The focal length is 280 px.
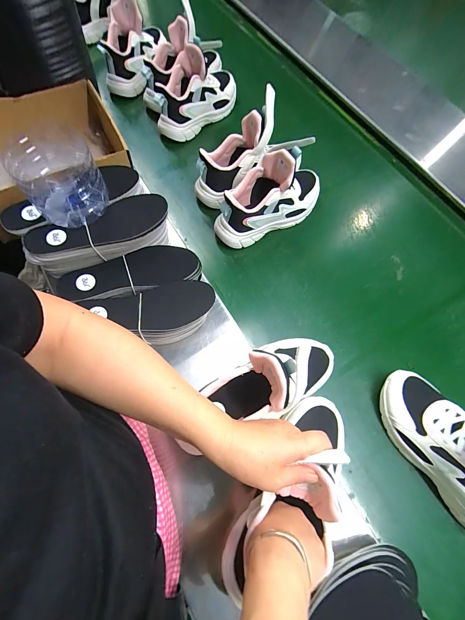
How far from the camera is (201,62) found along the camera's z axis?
1.928 ft

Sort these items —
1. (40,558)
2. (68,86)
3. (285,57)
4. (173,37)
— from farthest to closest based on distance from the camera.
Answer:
1. (285,57)
2. (173,37)
3. (68,86)
4. (40,558)

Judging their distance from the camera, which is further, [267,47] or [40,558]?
[267,47]

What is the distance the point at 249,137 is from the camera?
526 mm

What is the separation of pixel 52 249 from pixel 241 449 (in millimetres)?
377

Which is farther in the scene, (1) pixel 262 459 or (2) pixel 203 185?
(2) pixel 203 185

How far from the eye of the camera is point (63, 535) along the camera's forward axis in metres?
0.158

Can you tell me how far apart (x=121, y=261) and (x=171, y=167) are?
0.999ft

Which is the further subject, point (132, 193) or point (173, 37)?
point (173, 37)

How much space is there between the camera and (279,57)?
2.495 feet

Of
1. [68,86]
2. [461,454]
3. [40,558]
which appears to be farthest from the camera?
[68,86]

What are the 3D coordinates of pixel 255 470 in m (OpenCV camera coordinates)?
(0.021, 0.143, 0.251)

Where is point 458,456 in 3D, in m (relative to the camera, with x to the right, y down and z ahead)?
(0.298, 0.193, 0.369)

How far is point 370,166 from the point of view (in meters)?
0.649

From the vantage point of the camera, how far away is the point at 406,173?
2.170 feet

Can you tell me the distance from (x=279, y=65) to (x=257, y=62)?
0.084 metres

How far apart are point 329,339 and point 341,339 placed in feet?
0.066

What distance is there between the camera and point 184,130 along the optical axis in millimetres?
628

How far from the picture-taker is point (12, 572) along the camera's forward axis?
12.7 cm

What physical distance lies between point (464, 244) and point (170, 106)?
681 mm

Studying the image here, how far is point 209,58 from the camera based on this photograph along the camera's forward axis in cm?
71.0

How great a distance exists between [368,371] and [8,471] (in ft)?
1.578

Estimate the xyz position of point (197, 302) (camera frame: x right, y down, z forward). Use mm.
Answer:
(-53, -12, 420)
